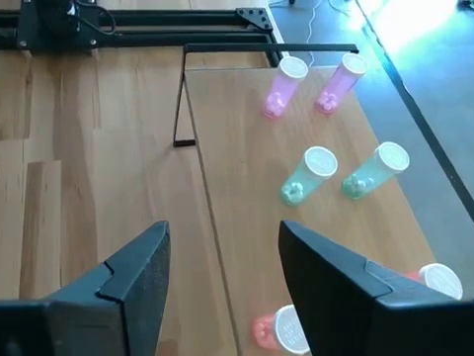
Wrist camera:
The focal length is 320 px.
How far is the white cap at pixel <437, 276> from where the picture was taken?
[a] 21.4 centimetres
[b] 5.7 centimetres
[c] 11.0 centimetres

[a] 21.4 centimetres

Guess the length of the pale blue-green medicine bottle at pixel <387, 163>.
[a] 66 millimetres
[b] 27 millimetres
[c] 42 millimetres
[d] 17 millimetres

[a] 66 millimetres

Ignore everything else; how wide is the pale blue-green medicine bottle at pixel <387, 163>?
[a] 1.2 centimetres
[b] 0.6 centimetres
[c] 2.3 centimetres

[c] 2.3 centimetres

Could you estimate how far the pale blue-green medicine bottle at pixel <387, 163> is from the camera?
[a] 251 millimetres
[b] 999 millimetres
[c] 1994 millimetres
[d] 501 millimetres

[a] 251 millimetres

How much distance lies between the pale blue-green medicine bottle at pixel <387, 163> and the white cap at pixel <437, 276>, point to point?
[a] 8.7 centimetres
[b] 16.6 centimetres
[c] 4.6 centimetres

[a] 8.7 centimetres

